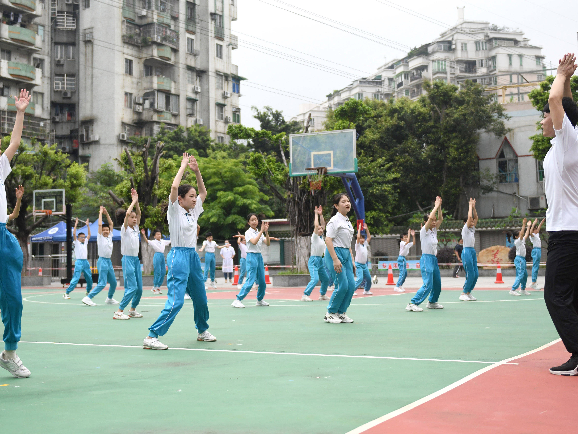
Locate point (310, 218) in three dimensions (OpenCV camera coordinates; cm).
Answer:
(87, 4, 2740)

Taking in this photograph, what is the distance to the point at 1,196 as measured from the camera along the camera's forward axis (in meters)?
5.84

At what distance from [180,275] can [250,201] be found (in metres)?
31.0

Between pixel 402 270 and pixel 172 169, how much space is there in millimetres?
13777

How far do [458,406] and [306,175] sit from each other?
2003cm

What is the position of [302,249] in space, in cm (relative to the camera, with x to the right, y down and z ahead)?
(54, 129, 2732)

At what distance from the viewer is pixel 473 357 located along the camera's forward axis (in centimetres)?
671

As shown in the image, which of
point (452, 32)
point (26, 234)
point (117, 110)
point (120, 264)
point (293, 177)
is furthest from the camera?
point (452, 32)

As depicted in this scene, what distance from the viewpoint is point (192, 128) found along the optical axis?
50415mm

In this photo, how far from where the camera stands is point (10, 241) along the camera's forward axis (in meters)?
5.74

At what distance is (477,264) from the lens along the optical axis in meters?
20.9

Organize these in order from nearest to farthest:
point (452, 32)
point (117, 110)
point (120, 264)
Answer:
point (120, 264) < point (117, 110) < point (452, 32)

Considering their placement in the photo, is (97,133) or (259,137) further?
(97,133)

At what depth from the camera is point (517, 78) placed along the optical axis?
78.1 metres

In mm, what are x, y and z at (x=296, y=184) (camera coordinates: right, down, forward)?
(314, -1349, 27718)

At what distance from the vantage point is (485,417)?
4226mm

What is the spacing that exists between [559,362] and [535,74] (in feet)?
260

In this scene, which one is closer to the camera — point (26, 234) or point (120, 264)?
point (26, 234)

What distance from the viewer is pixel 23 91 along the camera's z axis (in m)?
6.34

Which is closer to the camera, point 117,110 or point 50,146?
point 50,146

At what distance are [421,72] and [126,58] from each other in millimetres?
39761

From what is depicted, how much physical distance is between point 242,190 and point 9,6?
23193 mm

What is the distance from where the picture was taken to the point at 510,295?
56.4 feet
